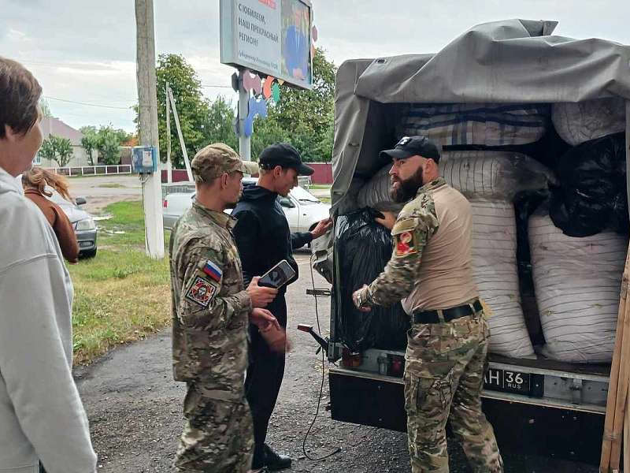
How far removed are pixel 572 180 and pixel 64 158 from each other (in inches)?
2815

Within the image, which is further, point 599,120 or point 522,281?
point 522,281

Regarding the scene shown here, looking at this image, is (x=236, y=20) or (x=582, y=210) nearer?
(x=582, y=210)

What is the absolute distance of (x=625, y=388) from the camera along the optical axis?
8.49ft

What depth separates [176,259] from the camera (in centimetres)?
262

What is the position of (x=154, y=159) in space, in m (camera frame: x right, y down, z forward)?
(-2.69, -1.29, 9.93)

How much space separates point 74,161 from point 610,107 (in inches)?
3250

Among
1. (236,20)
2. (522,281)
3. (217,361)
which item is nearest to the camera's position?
(217,361)

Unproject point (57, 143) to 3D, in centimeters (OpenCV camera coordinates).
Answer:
(-2824, -1014, 6502)

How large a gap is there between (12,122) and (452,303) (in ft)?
6.85

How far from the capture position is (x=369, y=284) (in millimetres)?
3312

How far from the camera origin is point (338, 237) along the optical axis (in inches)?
134

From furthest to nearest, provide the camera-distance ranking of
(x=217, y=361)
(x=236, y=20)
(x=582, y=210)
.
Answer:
1. (x=236, y=20)
2. (x=582, y=210)
3. (x=217, y=361)

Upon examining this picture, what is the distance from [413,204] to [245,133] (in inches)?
312

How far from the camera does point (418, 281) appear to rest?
2934 mm

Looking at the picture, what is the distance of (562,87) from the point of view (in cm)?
279

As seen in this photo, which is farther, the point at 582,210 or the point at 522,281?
the point at 522,281

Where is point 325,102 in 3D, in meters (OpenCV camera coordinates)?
(0.86, -10.73, 46.68)

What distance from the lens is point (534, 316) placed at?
361cm

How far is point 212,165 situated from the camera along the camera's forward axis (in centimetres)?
269

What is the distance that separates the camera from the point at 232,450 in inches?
105

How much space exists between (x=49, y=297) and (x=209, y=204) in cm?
138

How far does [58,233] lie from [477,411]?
3092 mm
